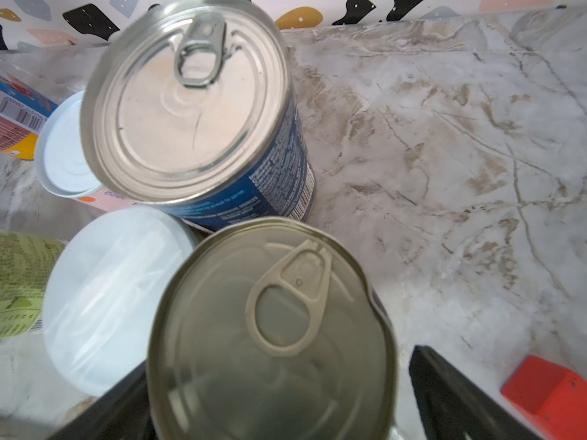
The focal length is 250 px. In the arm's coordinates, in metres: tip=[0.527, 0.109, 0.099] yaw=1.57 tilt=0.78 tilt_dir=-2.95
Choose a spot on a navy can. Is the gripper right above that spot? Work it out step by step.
Navy can: at (273, 332)
Going straight down, the gripper lands at: (297, 359)
Offset right in the picture ≈ -0.001 m
Offset up in the picture ≈ 0.012 m
Picture right, in the arm's axes = (cos(yaw), sin(yaw)) = (cos(1.57), sin(1.57)) = (0.001, 1.000)
Picture up, in the arm's axes = (-sin(yaw), cos(yaw)) = (-1.000, 0.001)
Move = offset right · picture right + offset up · picture up = -0.001 · (0.001, 1.000) + 0.012 · (-1.000, 0.001) = (-0.012, -0.001) m
New position = tip + move = (0.527, 0.109) + (-0.012, -0.001) = (0.515, 0.108) m
Distance to move = √((-0.012)² + (-0.001)²) = 0.012 m
Lined up (within 0.02 m)? 0.012 < 0.02, so yes
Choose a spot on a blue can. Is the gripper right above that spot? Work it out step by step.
Blue can: at (193, 102)
Going straight down, the gripper lands at: (297, 359)
Offset right in the picture ≈ -0.036 m
Offset up in the picture ≈ 0.090 m
Picture right, in the arm's axes = (cos(yaw), sin(yaw)) = (cos(1.57), sin(1.57)) = (0.001, 1.000)
Picture up, in the arm's axes = (-sin(yaw), cos(yaw)) = (-1.000, 0.001)
Move = offset right · picture right + offset up · picture up = -0.036 · (0.001, 1.000) + 0.090 · (-1.000, 0.001) = (-0.090, -0.036) m
New position = tip + move = (0.527, 0.109) + (-0.090, -0.036) = (0.437, 0.073) m
Distance to move = √((-0.090)² + (-0.036)²) = 0.097 m
Lined up (within 0.02 m)? 0.097 ≥ 0.02, so no
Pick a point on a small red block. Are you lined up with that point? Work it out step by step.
Small red block: at (566, 400)
Going straight down, the gripper lands at: (297, 359)
Offset right in the picture ≈ 0.120 m
Offset up in the picture ≈ -0.021 m
Picture right, in the arm's axes = (cos(yaw), sin(yaw)) = (cos(1.57), sin(1.57)) = (0.001, 1.000)
Picture up, in the arm's axes = (-sin(yaw), cos(yaw)) = (-1.000, 0.001)
Move = offset right · picture right + offset up · picture up = 0.120 · (0.001, 1.000) + (-0.021) · (-1.000, 0.001) = (0.021, 0.120) m
New position = tip + move = (0.527, 0.109) + (0.021, 0.120) = (0.548, 0.229) m
Distance to move = √(0.021² + 0.120²) = 0.122 m
Lined up (within 0.02 m)? 0.122 ≥ 0.02, so no
